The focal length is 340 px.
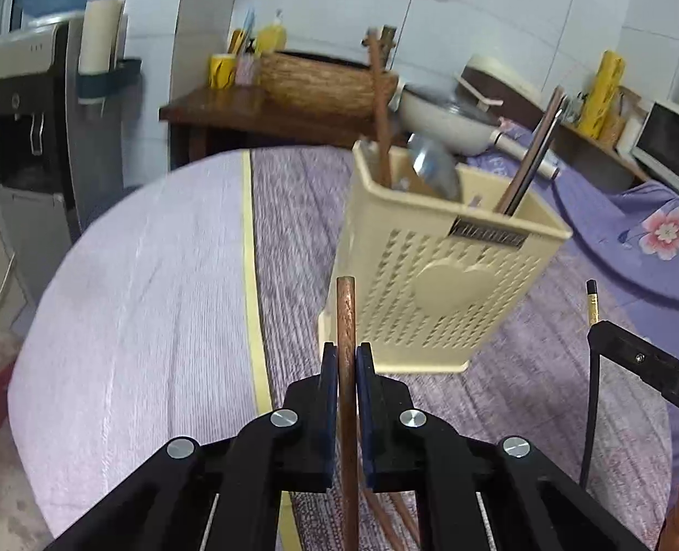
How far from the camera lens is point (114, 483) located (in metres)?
0.14

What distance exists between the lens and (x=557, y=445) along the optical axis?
225 millimetres

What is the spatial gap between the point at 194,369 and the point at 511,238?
0.23m

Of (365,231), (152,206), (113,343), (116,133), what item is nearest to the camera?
(365,231)

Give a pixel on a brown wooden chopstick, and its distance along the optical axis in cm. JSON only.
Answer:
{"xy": [345, 318], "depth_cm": 12.1}

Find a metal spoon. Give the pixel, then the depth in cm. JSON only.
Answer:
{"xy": [436, 167], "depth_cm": 18.3}

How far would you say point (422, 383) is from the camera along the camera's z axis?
259 millimetres

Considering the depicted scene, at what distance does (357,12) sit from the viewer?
0.86 m

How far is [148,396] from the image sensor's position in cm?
19.7

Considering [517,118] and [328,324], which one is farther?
[517,118]

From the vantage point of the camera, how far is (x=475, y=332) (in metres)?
0.24

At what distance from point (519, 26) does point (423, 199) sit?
124.4cm

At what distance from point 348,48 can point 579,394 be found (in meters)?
1.14

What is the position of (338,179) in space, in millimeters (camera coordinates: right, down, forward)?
(-2, -144, 495)

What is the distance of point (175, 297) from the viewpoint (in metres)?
0.27

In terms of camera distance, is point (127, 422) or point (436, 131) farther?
point (436, 131)

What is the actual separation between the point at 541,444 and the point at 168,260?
1.248 feet

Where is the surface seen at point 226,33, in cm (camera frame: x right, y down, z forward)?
(-38.8, -81.4, 87.8)

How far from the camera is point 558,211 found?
705mm

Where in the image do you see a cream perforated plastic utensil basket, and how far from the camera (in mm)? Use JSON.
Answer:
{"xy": [433, 285], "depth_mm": 196}
